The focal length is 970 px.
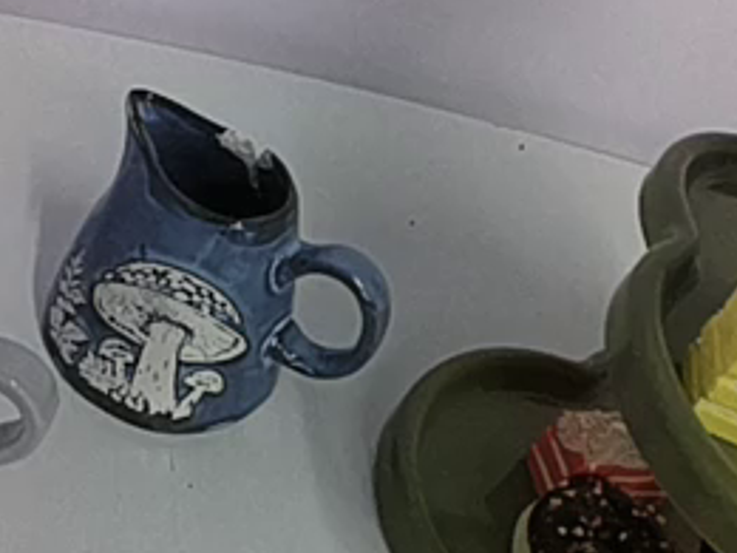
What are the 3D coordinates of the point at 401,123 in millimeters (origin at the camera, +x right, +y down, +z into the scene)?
(19, -90, 564)

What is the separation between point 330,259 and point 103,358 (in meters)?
0.09

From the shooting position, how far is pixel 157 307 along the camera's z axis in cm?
31.5

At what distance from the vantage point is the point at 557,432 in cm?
37.5

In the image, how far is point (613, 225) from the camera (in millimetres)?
576

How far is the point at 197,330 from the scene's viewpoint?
319mm

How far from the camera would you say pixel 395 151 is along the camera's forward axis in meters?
0.54

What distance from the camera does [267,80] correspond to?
1.787ft

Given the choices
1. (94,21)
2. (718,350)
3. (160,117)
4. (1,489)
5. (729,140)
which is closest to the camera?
(718,350)

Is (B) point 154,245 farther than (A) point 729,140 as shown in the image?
No

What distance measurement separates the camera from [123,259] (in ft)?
1.03

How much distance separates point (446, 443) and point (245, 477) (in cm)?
8.6

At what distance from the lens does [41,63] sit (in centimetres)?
47.5

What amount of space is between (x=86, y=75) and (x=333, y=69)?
0.544 feet

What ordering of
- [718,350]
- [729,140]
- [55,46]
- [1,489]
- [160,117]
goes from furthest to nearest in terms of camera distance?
1. [55,46]
2. [729,140]
3. [160,117]
4. [1,489]
5. [718,350]

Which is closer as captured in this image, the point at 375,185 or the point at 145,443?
the point at 145,443

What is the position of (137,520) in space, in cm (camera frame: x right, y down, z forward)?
(-7.8, 8.0, 31.0)

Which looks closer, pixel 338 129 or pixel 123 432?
pixel 123 432

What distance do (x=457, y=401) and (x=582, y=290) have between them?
0.14 m

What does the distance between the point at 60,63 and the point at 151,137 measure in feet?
0.63

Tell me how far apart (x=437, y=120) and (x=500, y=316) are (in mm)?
166

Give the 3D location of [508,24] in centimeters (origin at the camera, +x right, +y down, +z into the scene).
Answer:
(8.6, -15.8, 58.6)

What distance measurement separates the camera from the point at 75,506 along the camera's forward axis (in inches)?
11.97
